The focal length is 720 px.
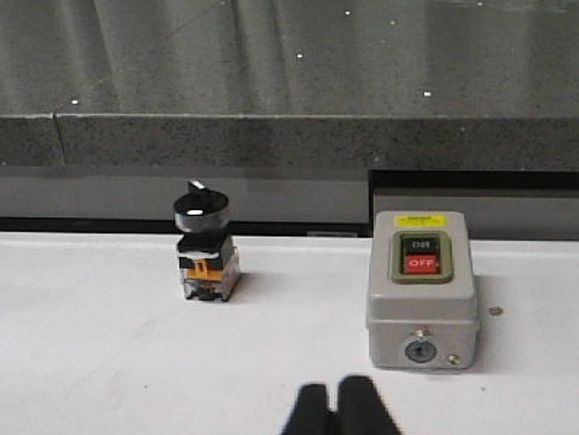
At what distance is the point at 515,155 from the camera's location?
0.474 meters

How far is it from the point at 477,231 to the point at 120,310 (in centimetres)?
25.7

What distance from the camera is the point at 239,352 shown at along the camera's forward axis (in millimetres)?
420

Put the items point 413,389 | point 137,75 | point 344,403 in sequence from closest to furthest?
point 344,403 → point 413,389 → point 137,75

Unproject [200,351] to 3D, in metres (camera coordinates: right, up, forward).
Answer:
(-0.052, -0.079, 0.424)

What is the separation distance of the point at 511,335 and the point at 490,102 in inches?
6.68

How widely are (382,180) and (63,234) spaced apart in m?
0.251

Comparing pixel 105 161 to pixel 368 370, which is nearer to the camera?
pixel 368 370

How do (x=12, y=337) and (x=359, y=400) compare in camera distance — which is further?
(x=12, y=337)

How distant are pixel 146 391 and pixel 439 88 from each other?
0.996 ft

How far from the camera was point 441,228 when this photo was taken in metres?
0.428

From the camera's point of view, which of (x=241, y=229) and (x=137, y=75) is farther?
(x=137, y=75)

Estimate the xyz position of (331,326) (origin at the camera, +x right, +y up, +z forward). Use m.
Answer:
(0.026, -0.067, 0.437)

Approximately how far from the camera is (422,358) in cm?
38.2

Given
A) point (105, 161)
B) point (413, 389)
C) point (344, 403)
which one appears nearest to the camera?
point (344, 403)

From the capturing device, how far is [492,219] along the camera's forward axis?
0.514 m

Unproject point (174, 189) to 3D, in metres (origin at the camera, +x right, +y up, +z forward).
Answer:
(-0.087, 0.021, 0.549)

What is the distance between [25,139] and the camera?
53.1cm

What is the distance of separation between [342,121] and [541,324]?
18.4cm

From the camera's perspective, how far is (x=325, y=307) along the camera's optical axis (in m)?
0.455

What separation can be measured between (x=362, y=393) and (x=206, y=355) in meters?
0.324

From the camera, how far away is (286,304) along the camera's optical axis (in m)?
0.462

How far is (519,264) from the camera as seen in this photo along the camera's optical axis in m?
0.483
